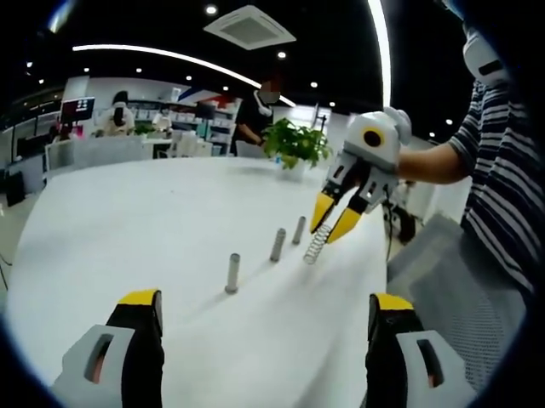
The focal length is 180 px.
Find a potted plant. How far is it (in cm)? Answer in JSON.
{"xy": [300, 144], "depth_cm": 88.1}
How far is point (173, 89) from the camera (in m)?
3.55
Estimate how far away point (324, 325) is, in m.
0.18
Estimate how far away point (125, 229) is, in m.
0.26
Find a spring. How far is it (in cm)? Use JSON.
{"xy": [320, 237], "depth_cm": 19.5}
